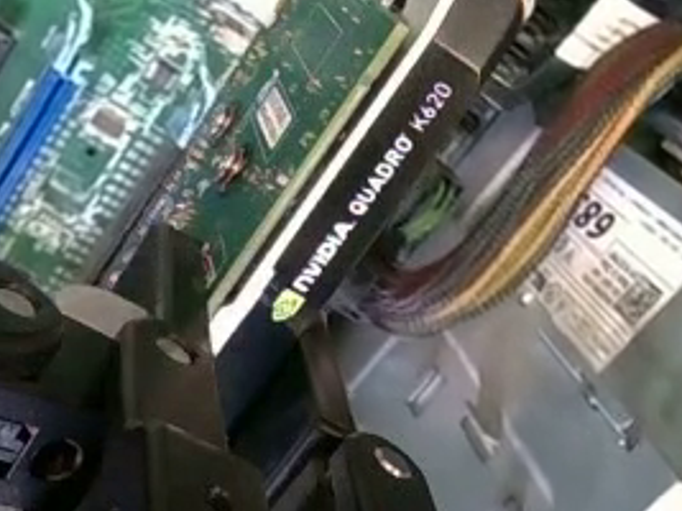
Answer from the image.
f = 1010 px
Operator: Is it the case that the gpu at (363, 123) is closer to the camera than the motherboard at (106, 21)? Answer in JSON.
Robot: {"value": true}
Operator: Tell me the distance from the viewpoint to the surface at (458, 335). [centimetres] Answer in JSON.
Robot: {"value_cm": 29.2}
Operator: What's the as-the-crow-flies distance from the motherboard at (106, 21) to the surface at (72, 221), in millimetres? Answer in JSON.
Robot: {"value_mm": 61}
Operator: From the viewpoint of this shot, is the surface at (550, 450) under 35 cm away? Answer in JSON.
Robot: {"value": true}
